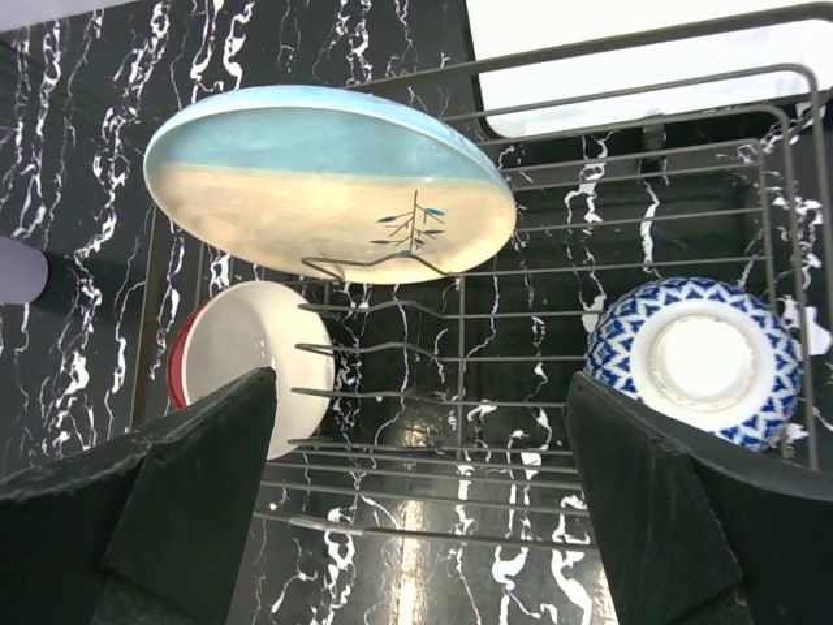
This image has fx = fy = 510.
(1) How far is the red bowl at (249, 353) laterally from where the fingertips are?
Solution: 116 millimeters left
(2) The rack at (521, 451) left of the gripper? Return a boolean.
Solution: false
(3) would 100 millimeters of forward travel leave the gripper short of the rack at (521, 451)
Return a boolean.
Solution: false
